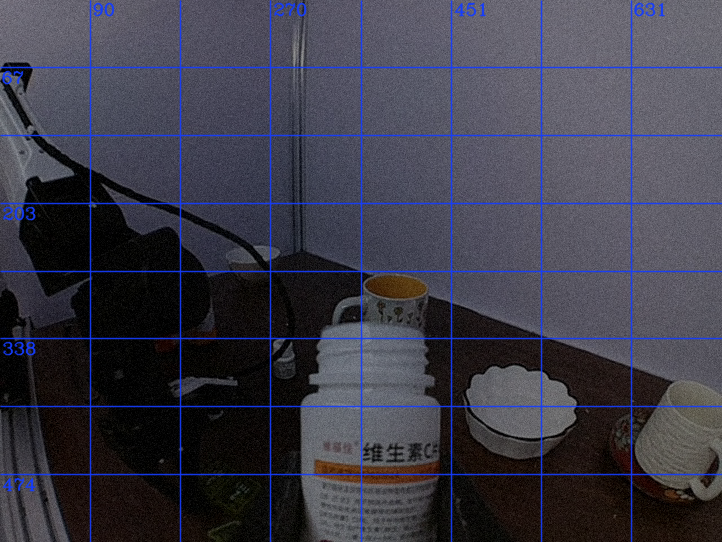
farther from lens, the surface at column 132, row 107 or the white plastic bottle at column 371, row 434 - the surface at column 132, row 107
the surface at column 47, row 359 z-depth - 0.460 metres
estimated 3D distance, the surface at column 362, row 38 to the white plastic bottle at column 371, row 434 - 0.889 metres
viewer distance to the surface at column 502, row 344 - 0.591 metres
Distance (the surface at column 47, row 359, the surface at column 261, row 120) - 0.721 metres
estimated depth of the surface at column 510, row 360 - 0.546 metres
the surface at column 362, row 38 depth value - 0.767 metres
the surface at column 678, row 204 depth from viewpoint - 0.440 metres
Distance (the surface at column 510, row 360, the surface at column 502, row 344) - 0.048 metres
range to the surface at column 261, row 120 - 0.891 metres
